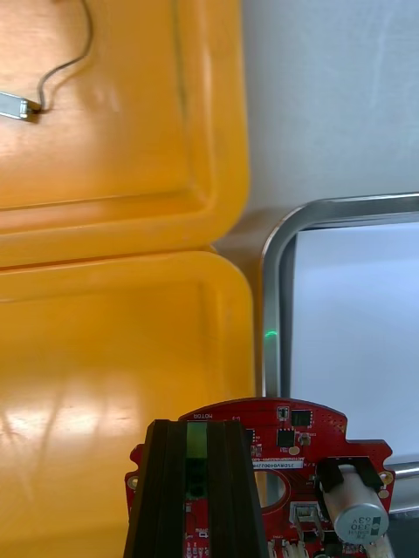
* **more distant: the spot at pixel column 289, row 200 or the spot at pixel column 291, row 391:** The spot at pixel column 291, row 391.
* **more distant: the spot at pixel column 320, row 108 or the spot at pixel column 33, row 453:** The spot at pixel column 33, row 453.
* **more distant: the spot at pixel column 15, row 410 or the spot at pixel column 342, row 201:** The spot at pixel column 15, row 410.
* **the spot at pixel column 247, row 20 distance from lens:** 18.5 cm.
